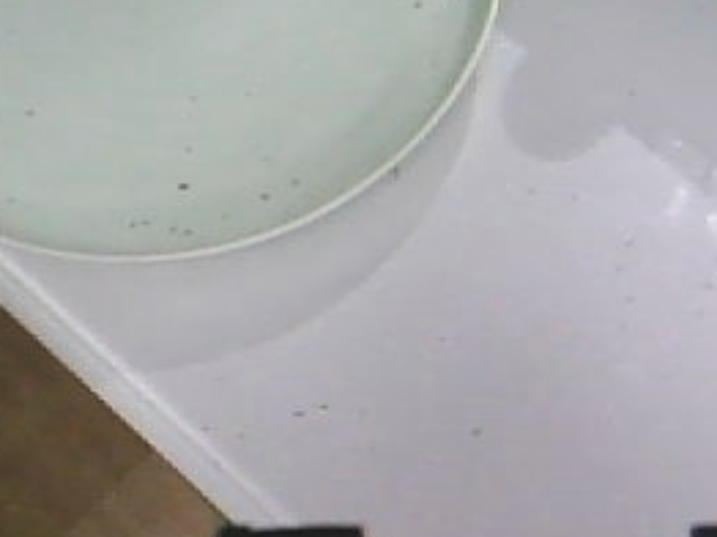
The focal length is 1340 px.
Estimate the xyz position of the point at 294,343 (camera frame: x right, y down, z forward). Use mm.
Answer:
(-16, 19, 345)

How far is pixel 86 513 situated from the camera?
1138 millimetres

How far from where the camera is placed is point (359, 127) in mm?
361

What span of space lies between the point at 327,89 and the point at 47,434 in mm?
859

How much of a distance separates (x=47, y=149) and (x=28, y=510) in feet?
2.732

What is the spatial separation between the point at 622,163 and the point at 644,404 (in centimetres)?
6.7

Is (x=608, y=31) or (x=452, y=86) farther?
(x=608, y=31)

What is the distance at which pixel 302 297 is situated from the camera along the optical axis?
0.349 metres

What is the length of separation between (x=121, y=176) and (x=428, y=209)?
0.080 m

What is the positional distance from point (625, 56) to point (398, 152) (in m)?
0.077

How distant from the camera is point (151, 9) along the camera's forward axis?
14.98 inches

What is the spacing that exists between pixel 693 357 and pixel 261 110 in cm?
13.2

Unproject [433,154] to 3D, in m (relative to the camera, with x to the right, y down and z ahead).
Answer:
(0.020, -0.031, 0.363)

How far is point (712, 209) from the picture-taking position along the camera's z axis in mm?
353

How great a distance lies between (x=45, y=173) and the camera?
36.2 centimetres

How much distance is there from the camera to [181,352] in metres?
0.346

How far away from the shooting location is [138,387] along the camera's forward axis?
34.4 centimetres

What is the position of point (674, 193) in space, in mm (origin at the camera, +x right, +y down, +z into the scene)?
(85, -20, 355)

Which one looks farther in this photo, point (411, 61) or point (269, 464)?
point (411, 61)

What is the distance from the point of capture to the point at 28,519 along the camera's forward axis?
1.141 m
